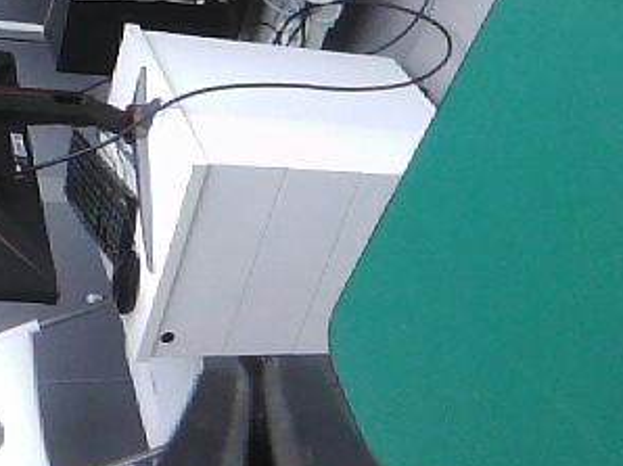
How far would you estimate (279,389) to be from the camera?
0.359 feet

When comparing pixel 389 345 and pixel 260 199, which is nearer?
pixel 389 345

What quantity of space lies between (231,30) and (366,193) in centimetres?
79.6

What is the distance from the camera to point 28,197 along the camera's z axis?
174.6 cm

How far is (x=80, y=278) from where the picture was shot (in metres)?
2.673

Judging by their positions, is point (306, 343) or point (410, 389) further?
point (306, 343)

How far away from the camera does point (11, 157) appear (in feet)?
5.905

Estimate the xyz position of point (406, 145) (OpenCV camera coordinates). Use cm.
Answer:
(17.1, -15.9, 186.9)

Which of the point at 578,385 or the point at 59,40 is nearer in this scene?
the point at 578,385

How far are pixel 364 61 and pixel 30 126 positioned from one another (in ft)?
2.273

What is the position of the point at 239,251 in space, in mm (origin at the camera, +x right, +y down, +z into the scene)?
(-120, 31, 1721)

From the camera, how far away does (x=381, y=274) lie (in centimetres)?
67.5

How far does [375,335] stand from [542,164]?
19.7 cm

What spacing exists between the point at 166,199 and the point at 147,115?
0.628 ft

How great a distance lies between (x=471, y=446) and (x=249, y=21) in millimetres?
1920

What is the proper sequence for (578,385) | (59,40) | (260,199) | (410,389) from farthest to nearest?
(59,40)
(260,199)
(410,389)
(578,385)

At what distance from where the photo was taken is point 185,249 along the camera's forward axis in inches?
66.17

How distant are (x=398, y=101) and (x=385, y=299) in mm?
1391

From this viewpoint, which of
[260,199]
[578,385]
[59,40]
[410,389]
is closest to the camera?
[578,385]

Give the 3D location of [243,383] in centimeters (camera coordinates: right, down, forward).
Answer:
(-0.7, 1.6, 11.1)

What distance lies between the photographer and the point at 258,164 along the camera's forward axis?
1.647m

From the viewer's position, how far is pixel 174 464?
0.093 meters

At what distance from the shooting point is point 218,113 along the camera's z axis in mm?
1748
